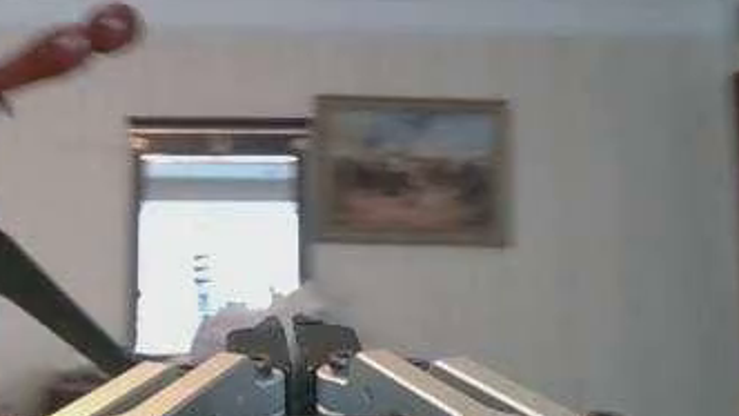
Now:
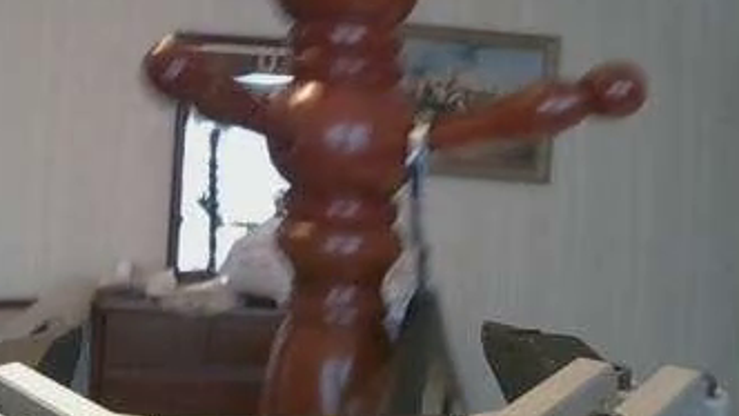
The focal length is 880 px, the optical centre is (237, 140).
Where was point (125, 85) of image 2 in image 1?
[82, 172]
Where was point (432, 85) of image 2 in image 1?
[387, 155]
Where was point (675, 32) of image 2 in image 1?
[624, 88]
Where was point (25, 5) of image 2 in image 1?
out of view
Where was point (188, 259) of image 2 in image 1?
[150, 341]
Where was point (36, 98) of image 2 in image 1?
out of view
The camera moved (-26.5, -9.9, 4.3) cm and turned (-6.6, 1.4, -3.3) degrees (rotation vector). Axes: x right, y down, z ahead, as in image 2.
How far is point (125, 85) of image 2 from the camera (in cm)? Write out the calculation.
In image 1: (82, 172)
Lens distortion: small
Corrected for the turn = (82, 172) rotated by (6.6, -1.4, 3.3) degrees = (61, 61)
Parallax in x = 61 - 125 = -64 px
Pixels from centre = 61 - 237 = -176 px
Depth = (focal length × move right - pixels from centre × move ahead) / parallax = (880 × (-26.5) - (-176) × 4.3) / (-64) = (-23320 - (-756.8)) / (-64) = -22563.2 / (-64) = 352.6 cm
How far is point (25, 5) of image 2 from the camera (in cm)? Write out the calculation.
In image 1: out of view, so can't triangulate
Depth ≈ 345.8 cm
